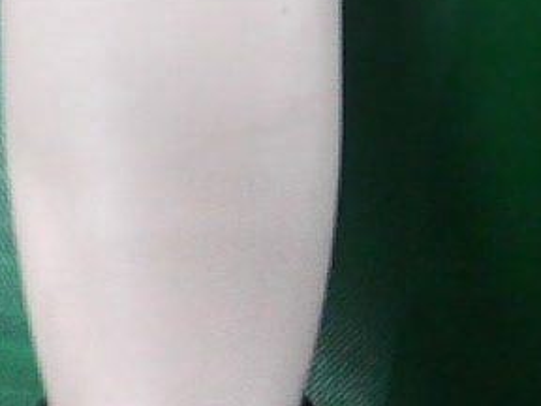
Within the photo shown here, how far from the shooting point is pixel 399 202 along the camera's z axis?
20.2cm

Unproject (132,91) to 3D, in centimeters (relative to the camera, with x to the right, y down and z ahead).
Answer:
(-1.3, -1.1, 9.0)

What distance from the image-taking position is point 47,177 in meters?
0.094

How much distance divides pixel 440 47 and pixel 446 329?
0.061 meters

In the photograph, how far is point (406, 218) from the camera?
203mm

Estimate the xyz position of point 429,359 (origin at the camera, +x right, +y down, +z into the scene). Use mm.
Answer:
(35, 35, 209)

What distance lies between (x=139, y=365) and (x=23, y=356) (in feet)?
0.413

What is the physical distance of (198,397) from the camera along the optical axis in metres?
0.091

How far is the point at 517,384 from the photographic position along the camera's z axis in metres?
0.210

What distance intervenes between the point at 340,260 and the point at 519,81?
5.1cm

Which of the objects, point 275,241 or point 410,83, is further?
point 410,83

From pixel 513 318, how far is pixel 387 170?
4.2 centimetres

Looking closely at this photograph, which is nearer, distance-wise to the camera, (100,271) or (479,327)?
(100,271)

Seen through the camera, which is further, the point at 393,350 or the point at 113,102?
the point at 393,350

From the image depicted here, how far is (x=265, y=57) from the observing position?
94 millimetres

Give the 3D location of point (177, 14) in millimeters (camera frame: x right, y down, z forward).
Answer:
(-9, -18, 90)

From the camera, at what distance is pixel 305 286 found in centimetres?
9.9

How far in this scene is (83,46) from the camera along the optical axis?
90 millimetres

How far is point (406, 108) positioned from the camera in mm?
198

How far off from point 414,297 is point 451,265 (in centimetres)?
1.0
